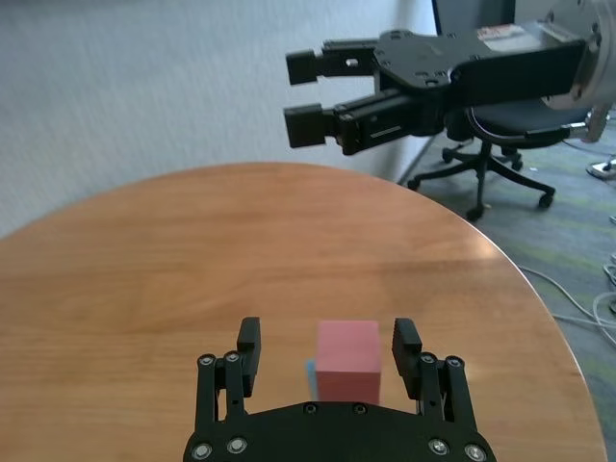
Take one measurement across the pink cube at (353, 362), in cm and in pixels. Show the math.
Real size ≈ 3.0 cm
Opposite edges: (315, 362), (380, 362)
Size in pixels = 380 - 315 = 65 px
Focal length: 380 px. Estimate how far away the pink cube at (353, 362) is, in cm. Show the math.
Depth = focal length × real size / size in pixels = 380 × 3.0 / 65 = 17.5 cm
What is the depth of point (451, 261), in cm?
35.1
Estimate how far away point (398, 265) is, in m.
0.353
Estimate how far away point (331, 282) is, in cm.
34.2
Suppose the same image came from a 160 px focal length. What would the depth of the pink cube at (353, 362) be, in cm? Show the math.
Depth = focal length × real size / size in pixels = 160 × 3.0 / 65 = 7.4 cm
